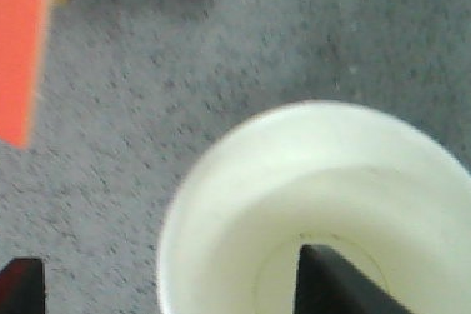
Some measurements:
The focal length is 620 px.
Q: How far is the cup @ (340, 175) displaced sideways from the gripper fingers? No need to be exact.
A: Right: 5 cm
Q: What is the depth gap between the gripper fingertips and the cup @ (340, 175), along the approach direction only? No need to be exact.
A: Around 7 cm
